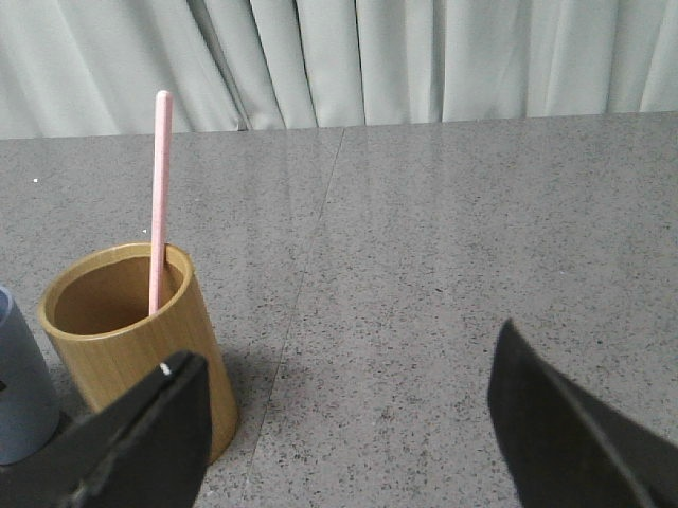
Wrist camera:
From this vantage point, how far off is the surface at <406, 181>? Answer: 0.610 m
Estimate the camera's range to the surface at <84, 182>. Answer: 0.691 m
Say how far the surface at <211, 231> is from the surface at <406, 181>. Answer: 0.230 m
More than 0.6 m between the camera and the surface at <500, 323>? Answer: no
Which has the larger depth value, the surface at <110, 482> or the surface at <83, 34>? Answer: the surface at <83, 34>
